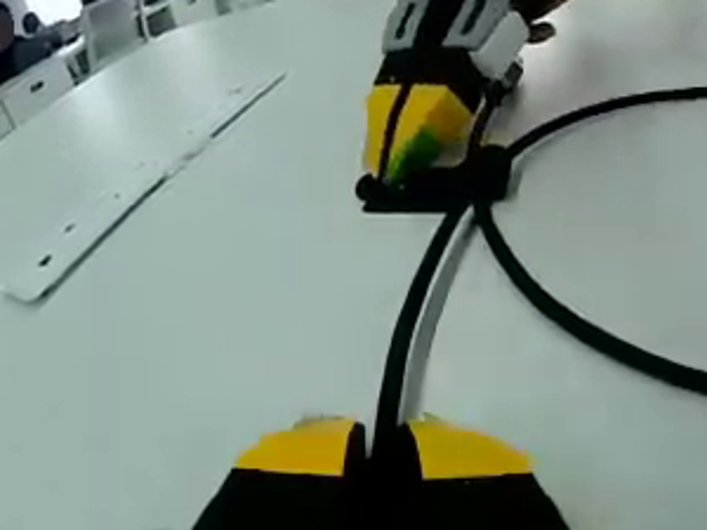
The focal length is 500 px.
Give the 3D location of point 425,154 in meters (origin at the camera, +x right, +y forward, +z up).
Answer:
(0.032, 0.216, 0.049)

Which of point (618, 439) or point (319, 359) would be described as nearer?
point (618, 439)

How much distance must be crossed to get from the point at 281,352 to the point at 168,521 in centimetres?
7.1

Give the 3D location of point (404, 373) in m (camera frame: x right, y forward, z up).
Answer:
(0.015, 0.149, -0.033)

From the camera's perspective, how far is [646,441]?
0.348 ft

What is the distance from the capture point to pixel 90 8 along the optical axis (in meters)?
1.908

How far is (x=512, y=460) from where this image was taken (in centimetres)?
8.8

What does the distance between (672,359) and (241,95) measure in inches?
14.93

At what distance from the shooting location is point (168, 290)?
216 millimetres

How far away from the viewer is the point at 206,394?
164mm

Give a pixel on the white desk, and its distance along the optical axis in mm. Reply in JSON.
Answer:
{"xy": [53, 427], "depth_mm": 166}

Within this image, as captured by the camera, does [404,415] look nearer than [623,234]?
Yes

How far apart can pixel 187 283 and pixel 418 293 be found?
0.112 m

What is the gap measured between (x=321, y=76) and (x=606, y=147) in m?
0.258

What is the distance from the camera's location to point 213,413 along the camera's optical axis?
0.156 metres

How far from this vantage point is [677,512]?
8.9cm

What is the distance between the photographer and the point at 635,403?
11.5cm
